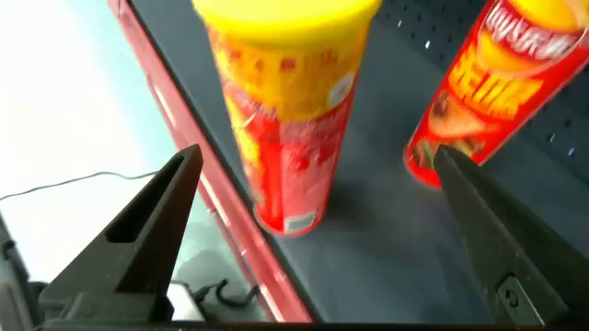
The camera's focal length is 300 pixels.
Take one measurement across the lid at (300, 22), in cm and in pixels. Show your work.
True size: about 4.9 cm
Edges: (207, 22), (366, 22)
Size in the image = 366 - 207 = 159 px
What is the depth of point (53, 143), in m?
1.402
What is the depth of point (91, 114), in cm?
147.5
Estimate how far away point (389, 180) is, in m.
0.292
